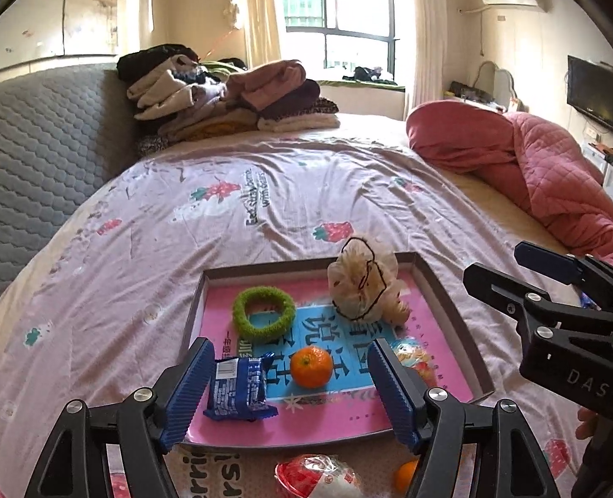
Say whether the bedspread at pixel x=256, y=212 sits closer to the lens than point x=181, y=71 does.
yes
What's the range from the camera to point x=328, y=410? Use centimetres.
I'd estimate 20.6cm.
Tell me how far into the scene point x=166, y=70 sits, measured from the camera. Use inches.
The depth is 34.2in.
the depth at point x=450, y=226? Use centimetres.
Approximately 45.8cm.
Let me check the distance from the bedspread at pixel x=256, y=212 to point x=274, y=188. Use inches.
4.1in
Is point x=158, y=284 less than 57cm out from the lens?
yes
